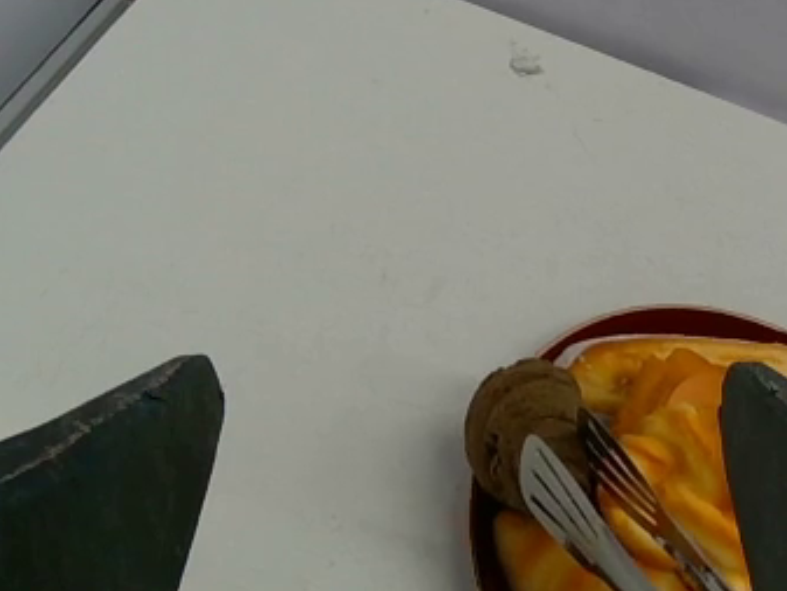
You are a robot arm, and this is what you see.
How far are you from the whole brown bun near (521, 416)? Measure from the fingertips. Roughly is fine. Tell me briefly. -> From the end effector fingertips to the whole brown bun near (521, 416) it is 26 centimetres.
